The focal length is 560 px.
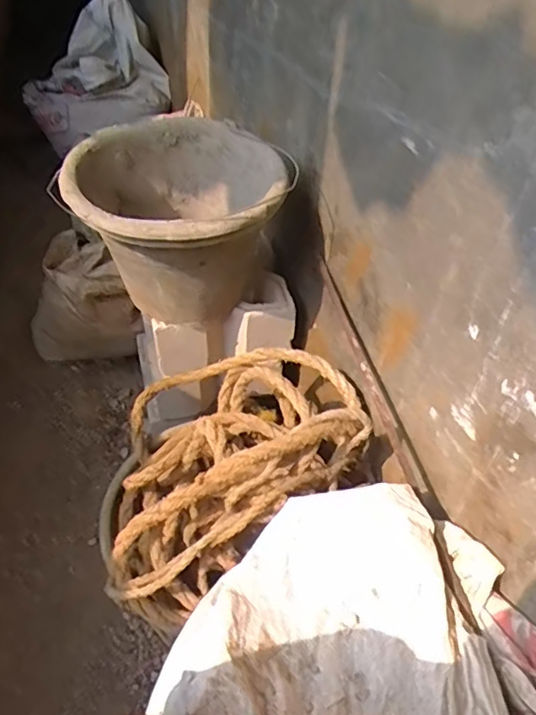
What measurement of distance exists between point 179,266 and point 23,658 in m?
0.546

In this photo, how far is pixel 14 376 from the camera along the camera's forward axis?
43.03 inches

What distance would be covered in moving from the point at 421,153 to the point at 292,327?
0.352m

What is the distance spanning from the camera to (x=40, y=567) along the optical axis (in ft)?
2.734

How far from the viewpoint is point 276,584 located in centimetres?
45.4

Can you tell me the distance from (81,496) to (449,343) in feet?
2.249

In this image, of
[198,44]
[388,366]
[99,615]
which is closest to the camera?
[388,366]

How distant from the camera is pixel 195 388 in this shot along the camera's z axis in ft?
2.829

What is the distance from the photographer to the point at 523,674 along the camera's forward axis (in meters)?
0.429

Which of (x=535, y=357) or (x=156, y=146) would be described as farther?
(x=156, y=146)

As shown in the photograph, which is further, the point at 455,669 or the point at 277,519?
the point at 277,519

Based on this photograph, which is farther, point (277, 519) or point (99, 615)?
point (99, 615)

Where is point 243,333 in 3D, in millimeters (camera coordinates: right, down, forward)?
(-34, -34, 801)

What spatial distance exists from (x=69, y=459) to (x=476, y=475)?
737 millimetres

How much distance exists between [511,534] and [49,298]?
34.10 inches

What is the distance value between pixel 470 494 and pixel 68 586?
587mm

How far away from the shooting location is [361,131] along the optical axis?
0.596m

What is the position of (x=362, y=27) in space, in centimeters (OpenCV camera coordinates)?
(9.5, -33.2, 56.8)

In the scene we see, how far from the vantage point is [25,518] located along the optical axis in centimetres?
92.7

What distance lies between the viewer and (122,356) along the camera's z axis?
1.106 metres

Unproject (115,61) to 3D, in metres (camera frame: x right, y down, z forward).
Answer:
(-0.418, -0.812, 1.552)

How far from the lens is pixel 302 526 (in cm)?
48.4

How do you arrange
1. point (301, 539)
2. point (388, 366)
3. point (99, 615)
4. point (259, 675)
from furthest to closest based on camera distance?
point (99, 615)
point (388, 366)
point (301, 539)
point (259, 675)
